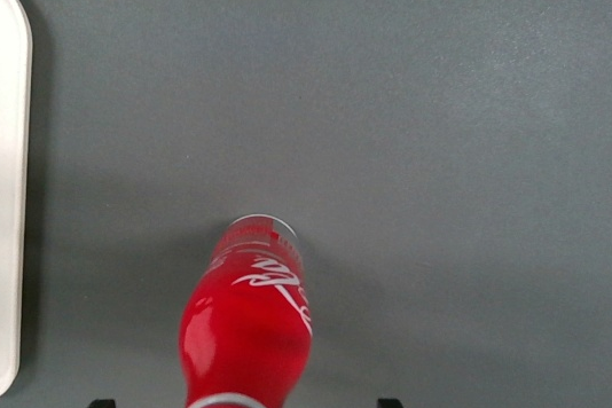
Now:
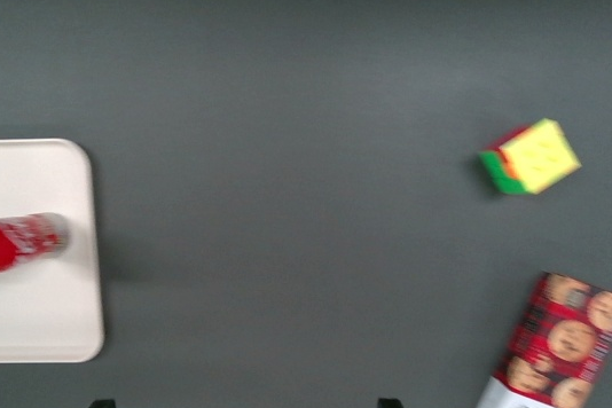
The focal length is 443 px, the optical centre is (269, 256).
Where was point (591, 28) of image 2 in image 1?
out of view
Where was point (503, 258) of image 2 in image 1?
out of view
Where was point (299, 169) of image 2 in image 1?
[463, 151]
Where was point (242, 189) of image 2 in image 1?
[344, 164]
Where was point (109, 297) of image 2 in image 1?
[51, 302]
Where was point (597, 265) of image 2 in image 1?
out of view
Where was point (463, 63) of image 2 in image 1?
out of view
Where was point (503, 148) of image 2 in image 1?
out of view
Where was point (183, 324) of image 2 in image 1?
[177, 374]
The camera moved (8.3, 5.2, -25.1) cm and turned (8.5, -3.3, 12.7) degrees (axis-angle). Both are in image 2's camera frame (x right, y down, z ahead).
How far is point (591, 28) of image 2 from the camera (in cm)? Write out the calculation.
Same point in image 1: out of view, so can't triangulate
Estimated depth ≈ 49.3 cm
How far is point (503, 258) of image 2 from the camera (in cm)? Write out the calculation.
Same point in image 1: out of view, so can't triangulate
Estimated depth ≈ 53.2 cm
